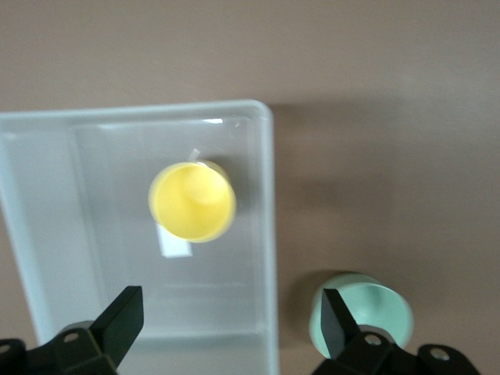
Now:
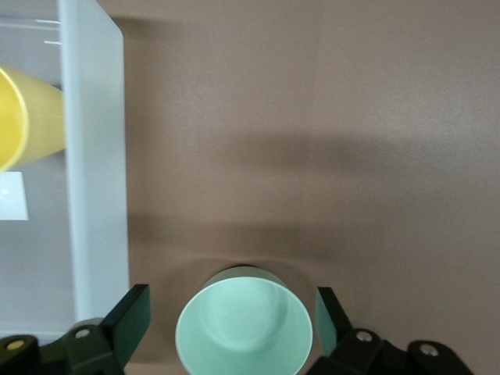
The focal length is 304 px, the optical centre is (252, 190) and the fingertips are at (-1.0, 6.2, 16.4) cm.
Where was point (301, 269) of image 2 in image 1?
[391, 271]
